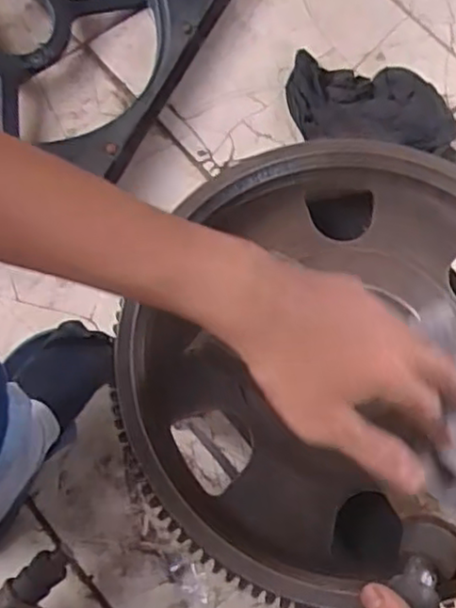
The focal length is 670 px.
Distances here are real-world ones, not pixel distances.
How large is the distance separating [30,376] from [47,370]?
19 millimetres

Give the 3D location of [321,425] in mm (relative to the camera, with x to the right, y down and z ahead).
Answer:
(47, 61, 331)

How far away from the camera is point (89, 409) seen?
2.423 ft

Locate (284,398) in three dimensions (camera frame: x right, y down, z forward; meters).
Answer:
(0.028, 0.047, 0.328)

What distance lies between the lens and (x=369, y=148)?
47.3cm

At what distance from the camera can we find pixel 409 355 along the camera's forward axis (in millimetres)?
359

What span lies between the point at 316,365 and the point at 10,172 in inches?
6.43

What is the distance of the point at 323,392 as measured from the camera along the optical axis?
325mm

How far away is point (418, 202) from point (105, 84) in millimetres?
551

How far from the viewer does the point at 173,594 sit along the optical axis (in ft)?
2.26

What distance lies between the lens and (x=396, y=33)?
0.96m

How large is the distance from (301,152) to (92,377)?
14.96 inches

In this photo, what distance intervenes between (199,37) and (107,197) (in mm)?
667

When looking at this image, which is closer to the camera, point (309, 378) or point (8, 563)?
point (309, 378)

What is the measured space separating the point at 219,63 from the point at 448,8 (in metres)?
0.37

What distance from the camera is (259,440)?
16.92 inches

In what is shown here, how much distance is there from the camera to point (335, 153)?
0.47 meters

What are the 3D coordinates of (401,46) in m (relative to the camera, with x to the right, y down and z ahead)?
(0.249, -0.366, 0.950)

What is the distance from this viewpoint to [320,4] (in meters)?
0.94
